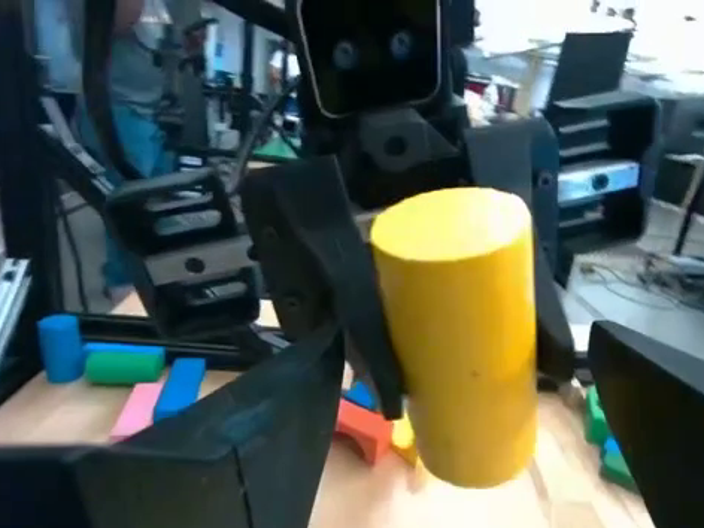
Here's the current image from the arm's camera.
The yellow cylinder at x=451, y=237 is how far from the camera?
8 cm

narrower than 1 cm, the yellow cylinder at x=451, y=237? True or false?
False

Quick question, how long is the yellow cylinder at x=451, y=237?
6 cm

